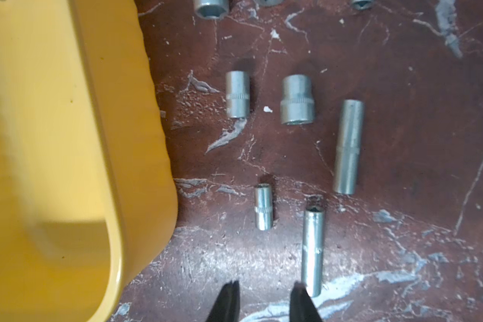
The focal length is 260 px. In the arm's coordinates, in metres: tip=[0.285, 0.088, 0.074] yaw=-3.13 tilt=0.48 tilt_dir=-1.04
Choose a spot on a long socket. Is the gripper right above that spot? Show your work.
Long socket: pixel (313, 249)
Where the gripper would land: (290, 232)
Offset right in the image ≈ 0.015 m
Offset up in the image ≈ -0.004 m
Image right, in the arm's axes = (cos(yaw), sin(yaw)) = (cos(-3.13), sin(-3.13)) = (-1.000, -0.012)
Image up, in the arm's axes = (-sin(yaw), cos(yaw)) = (0.012, -1.000)
Move = offset right × image right + offset up × image up = 0.015 × (-1.000, -0.012) + (-0.004) × (0.012, -1.000) = (-0.015, 0.004) m
Target = tip + move = (0.285, 0.088) + (-0.015, 0.004) = (0.270, 0.092) m
Distance to move = √((-0.015)² + 0.004²) = 0.016 m
Lined up (within 0.02 m)? 0.016 < 0.02, so yes
